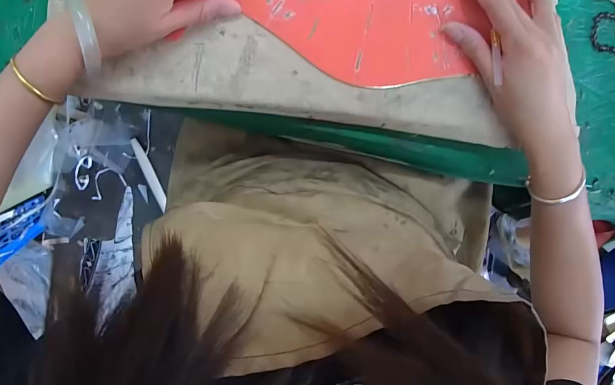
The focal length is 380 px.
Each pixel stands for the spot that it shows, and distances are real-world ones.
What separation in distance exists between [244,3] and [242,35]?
2.3 centimetres

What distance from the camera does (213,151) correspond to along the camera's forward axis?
403mm

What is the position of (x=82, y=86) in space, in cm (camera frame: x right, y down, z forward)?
(-17.8, -8.5, 25.9)

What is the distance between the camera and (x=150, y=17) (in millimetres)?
208

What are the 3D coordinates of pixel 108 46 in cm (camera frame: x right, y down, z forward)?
(-13.0, -9.7, 21.5)

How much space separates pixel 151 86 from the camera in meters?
0.262

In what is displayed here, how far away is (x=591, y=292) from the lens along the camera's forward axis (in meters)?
0.261

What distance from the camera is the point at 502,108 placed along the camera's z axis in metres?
0.253

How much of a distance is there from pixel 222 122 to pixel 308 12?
0.562 ft

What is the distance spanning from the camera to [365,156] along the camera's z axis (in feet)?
1.211

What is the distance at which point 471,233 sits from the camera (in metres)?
0.405

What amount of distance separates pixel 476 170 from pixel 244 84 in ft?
0.706

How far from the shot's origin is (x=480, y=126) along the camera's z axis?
282 millimetres

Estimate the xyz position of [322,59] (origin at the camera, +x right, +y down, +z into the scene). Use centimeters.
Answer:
(1.2, -9.4, 26.2)

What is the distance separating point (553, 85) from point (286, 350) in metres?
0.241

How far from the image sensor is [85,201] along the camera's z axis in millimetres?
1002
